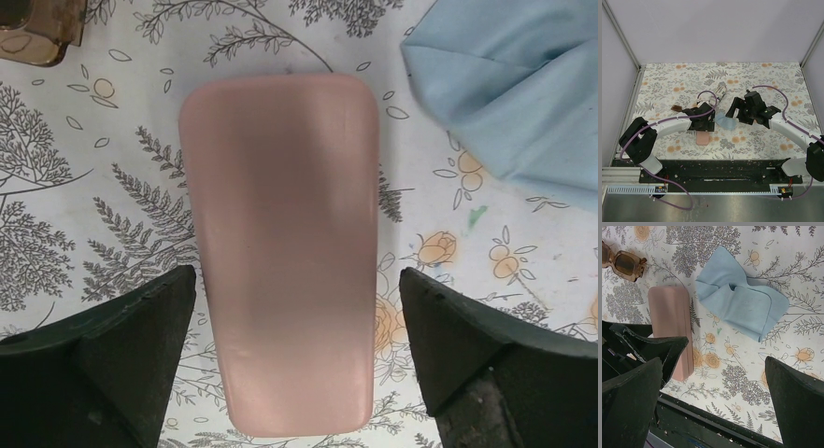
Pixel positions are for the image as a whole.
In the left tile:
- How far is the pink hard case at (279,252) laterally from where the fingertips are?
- left by 0.6 cm
